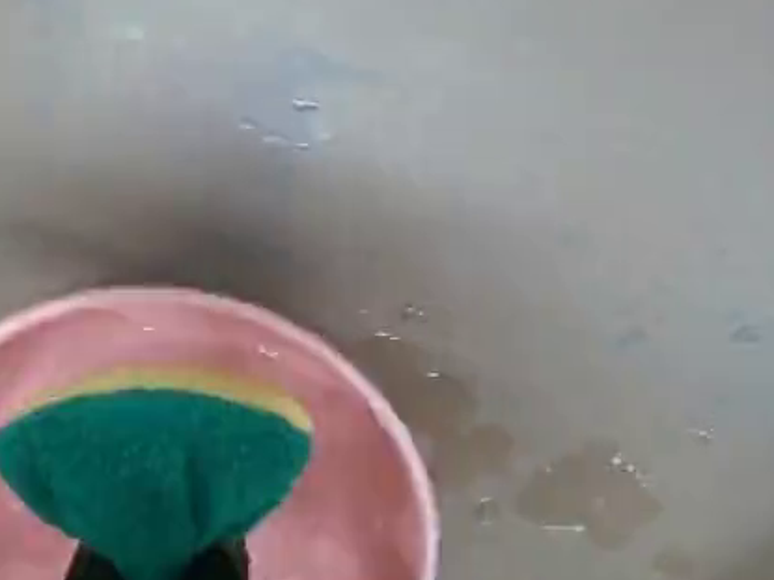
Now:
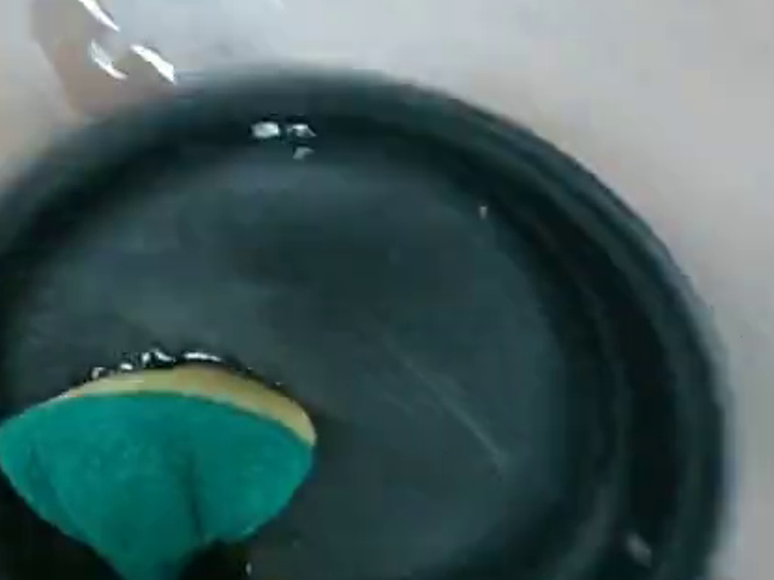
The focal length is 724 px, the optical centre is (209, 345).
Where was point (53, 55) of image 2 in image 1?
out of view
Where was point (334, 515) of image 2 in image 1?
out of view
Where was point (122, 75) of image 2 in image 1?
out of view
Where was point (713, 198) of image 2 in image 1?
out of view
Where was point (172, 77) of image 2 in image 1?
out of view
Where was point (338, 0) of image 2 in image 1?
out of view
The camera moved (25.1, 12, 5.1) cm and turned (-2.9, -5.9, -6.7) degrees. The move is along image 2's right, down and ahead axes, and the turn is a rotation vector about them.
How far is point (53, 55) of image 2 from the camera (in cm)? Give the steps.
Same point in image 1: out of view, so can't triangulate
Estimated depth: about 15.2 cm
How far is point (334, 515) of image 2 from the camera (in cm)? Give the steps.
Same point in image 1: out of view, so can't triangulate
Estimated depth: about 17.3 cm
